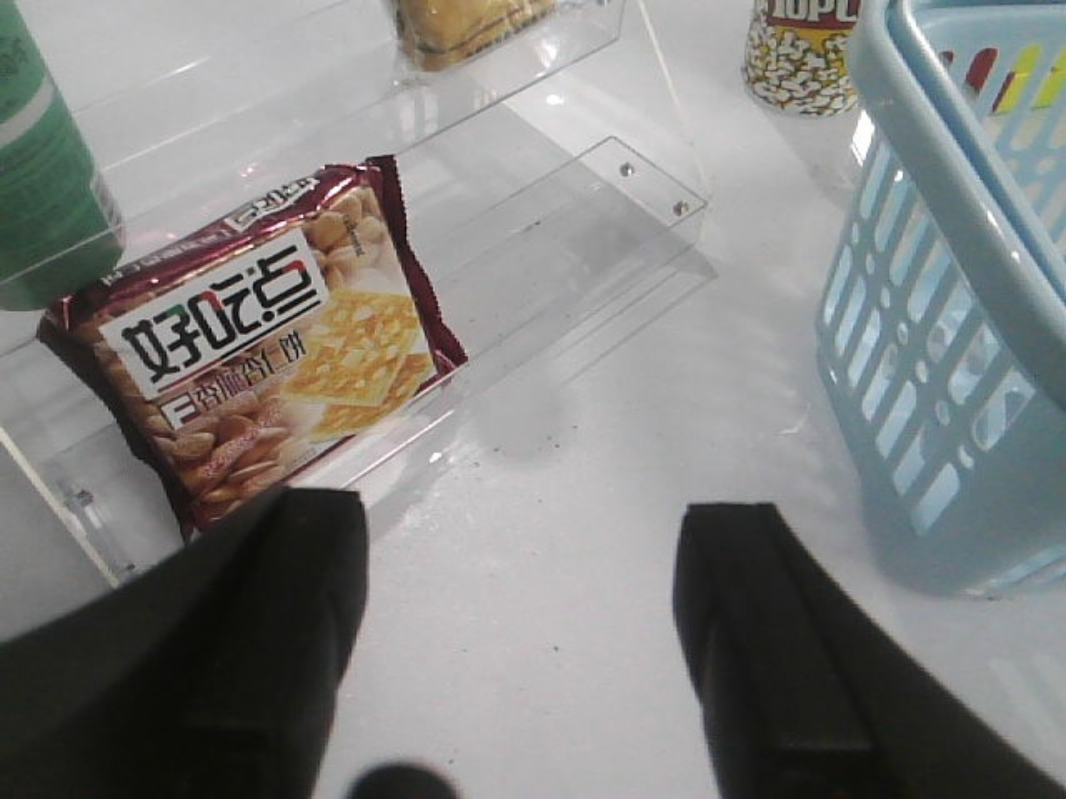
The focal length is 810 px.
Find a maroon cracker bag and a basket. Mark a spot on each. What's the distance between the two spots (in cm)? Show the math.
Maroon cracker bag: at (260, 340), depth ≈ 32.3 cm
Basket: at (941, 315), depth ≈ 29.8 cm
Gap across the image ≈ 25.6 cm
Depth gap = 32.3 − 29.8 = 2.5 cm
Total distance = √(gap across the image² + depth gap²) = √(25.6² + 2.5²) = 25.7 cm
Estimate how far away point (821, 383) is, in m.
0.428
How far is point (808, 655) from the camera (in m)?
0.081
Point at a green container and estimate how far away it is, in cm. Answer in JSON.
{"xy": [60, 240], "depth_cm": 30.1}
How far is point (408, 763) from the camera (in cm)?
32.0
